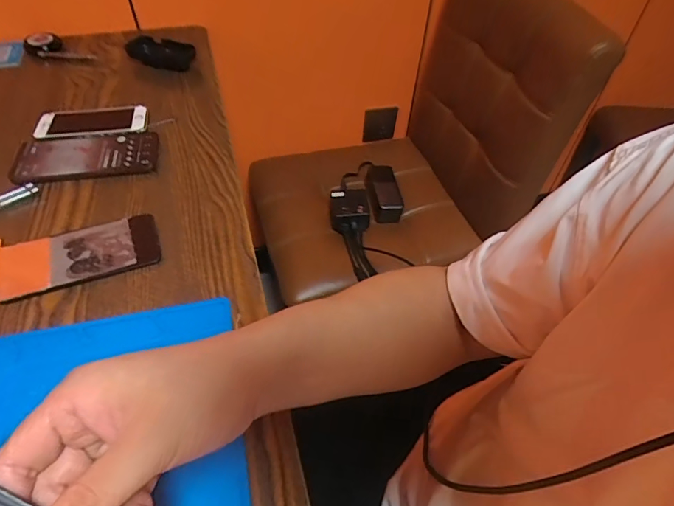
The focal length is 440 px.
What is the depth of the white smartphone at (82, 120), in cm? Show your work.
Opposite edges: (35, 126), (147, 118)
Real size across the line of sight ~ 15.2 cm
Size in the image = sqrt((147 - 35)**2 + (126 - 118)**2) = 112 px
Depth = focal length * real size / size in the image = 440 * 15.2 / 112 = 59.7 cm
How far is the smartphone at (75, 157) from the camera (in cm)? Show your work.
Opposite edges: (12, 165), (158, 153)
Real size across the line of sight ~ 18.4 cm
Size in the image = sqrt((158 - 12)**2 + (165 - 153)**2) = 146 px
Depth = focal length * real size / size in the image = 440 * 18.4 / 146 = 55.5 cm
